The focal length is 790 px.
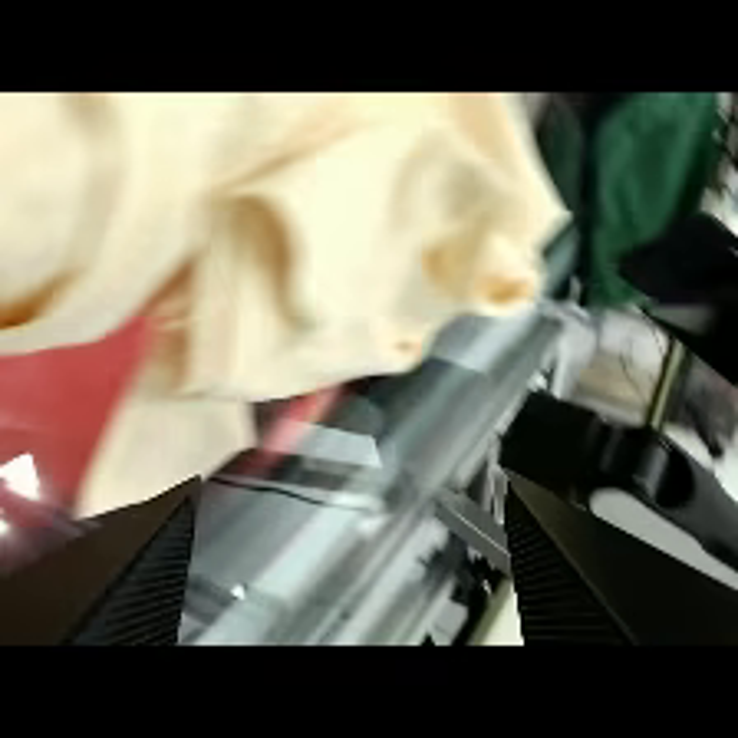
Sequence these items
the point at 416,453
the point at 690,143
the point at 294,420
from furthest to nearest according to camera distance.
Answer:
the point at 690,143, the point at 416,453, the point at 294,420

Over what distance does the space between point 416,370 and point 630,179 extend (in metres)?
0.458

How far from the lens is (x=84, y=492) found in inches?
10.67

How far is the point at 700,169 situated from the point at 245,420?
0.742 m

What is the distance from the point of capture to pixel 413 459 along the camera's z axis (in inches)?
22.86

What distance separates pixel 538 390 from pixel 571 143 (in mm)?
245

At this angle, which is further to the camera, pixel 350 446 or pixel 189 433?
pixel 350 446

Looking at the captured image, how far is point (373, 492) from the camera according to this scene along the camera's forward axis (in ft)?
1.729

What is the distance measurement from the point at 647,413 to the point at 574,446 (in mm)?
2413

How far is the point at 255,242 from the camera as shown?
30.4cm

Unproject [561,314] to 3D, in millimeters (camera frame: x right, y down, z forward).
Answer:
(249, -77, 906)

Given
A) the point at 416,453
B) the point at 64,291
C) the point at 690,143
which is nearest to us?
the point at 64,291

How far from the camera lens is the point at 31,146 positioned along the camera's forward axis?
0.216 metres

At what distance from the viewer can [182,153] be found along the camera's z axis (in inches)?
10.37

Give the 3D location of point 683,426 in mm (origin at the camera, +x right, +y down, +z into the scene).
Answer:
(1387, 185, 3228)

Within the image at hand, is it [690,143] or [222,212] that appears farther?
[690,143]

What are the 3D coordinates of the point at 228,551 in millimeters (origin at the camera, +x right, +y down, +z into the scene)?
(-55, 81, 376)

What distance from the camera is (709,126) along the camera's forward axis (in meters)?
0.874

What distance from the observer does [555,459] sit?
732 mm

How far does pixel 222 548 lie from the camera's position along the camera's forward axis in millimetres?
369

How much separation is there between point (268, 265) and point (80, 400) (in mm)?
95

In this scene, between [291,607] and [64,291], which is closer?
[64,291]

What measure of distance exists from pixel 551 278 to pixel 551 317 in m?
0.068
